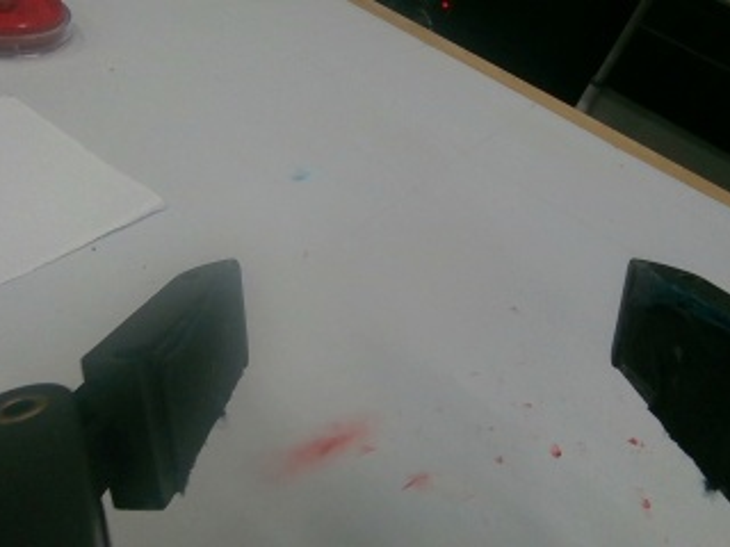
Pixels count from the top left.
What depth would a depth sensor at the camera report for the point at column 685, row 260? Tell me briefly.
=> It's about 31.4 centimetres away.
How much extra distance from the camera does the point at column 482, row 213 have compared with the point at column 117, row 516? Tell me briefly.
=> Around 15.1 centimetres, I think.
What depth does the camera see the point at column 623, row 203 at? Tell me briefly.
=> The camera is 34.4 centimetres from the point at column 623, row 203.
